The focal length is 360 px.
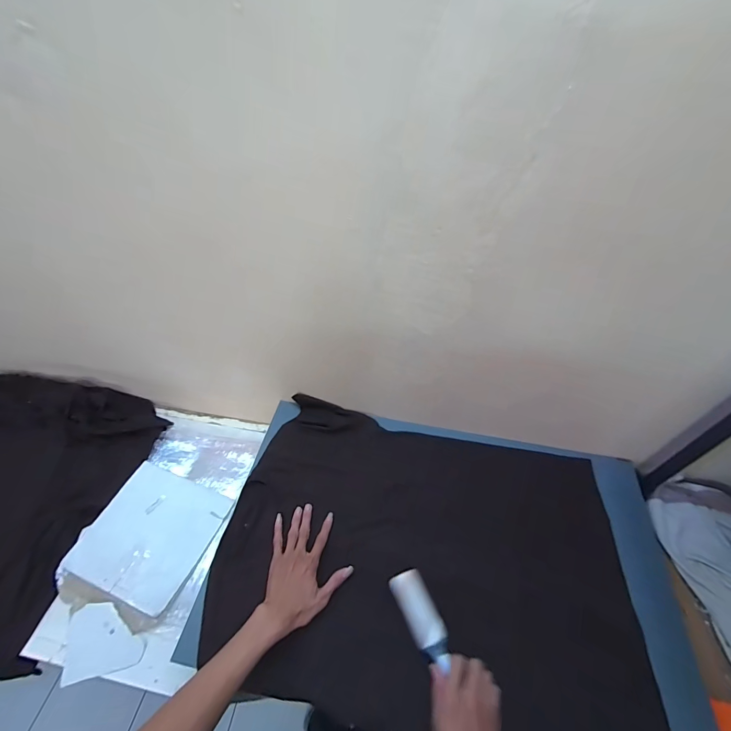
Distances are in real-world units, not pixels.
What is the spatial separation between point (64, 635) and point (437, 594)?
71.4cm

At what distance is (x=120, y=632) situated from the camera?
2.207ft

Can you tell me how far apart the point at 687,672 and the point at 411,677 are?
0.469 metres

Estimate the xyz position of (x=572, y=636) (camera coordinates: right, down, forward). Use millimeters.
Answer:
(357, 468, 623)

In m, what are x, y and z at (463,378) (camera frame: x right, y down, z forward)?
(0.209, 0.027, 0.774)

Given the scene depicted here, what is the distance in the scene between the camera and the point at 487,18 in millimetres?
329

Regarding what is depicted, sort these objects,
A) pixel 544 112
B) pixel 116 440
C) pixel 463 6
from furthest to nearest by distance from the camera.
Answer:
pixel 116 440 > pixel 544 112 > pixel 463 6

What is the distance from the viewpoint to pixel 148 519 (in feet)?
2.687

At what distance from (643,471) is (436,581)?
53.8 centimetres

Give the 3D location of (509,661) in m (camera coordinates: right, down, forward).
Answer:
(0.262, 0.542, 0.661)

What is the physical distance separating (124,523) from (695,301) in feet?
3.865

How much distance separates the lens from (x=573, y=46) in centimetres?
32.8

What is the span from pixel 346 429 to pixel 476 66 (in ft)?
2.174

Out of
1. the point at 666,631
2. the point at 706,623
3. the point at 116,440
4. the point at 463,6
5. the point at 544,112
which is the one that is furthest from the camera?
the point at 116,440

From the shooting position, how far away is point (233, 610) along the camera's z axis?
596mm

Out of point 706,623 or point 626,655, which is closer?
point 626,655

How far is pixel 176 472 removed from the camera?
35.28 inches

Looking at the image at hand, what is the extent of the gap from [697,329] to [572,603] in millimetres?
513

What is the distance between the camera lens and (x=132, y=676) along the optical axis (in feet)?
2.099

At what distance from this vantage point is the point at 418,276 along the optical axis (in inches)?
21.86

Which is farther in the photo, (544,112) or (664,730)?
(664,730)

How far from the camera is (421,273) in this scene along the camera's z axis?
1.802ft

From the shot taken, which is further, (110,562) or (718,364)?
(110,562)
